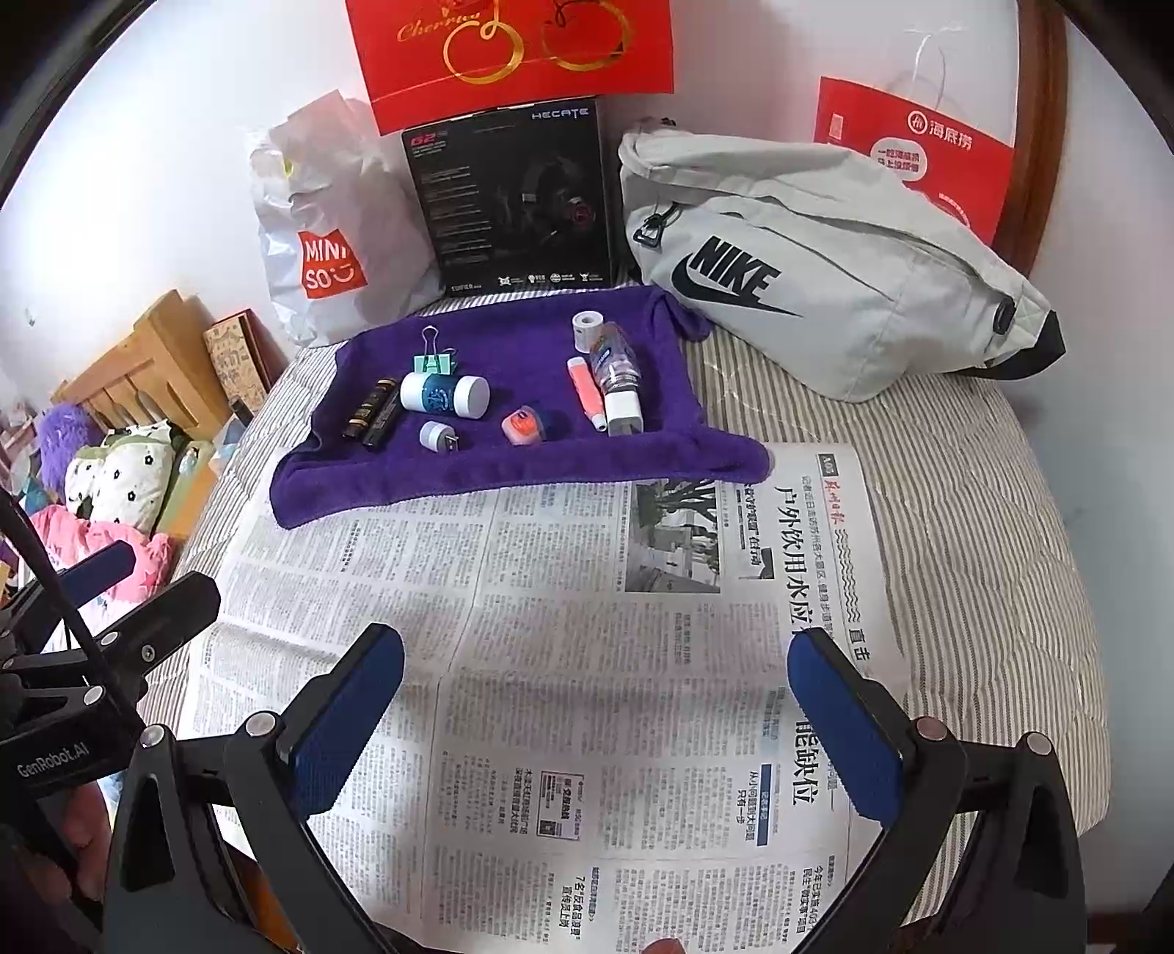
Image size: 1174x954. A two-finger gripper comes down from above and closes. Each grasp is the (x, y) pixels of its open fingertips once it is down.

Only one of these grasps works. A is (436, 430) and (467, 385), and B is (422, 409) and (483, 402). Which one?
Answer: A

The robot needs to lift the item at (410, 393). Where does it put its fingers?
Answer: [[401, 414], [495, 395]]

